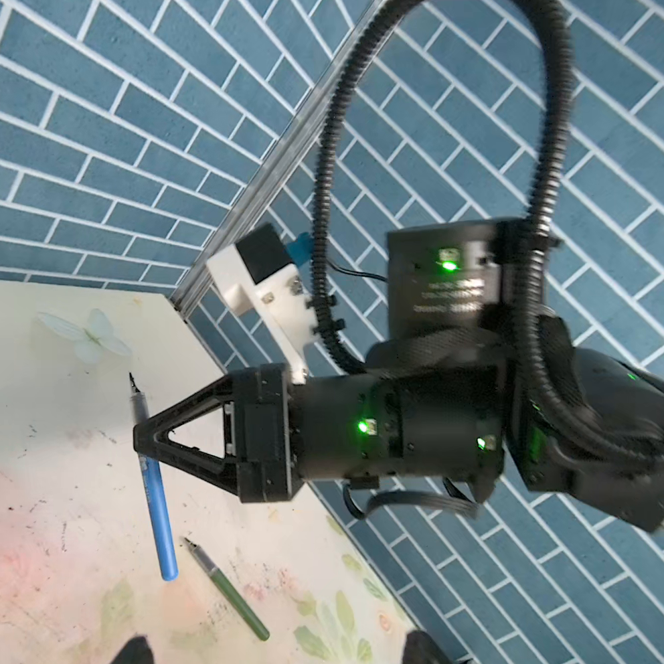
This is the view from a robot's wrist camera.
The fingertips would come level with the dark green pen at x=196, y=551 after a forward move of 281 millimetres.
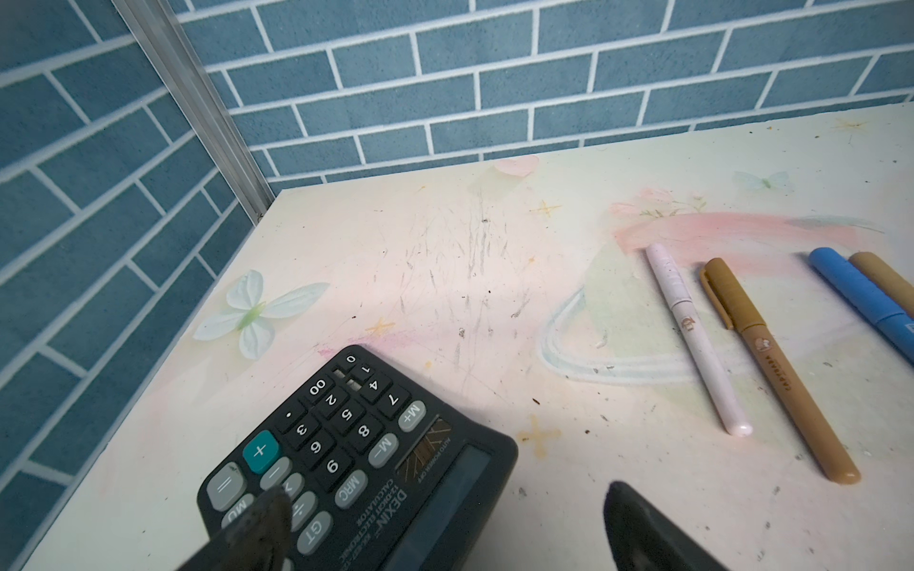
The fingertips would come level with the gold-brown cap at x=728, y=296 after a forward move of 129 millimetres.
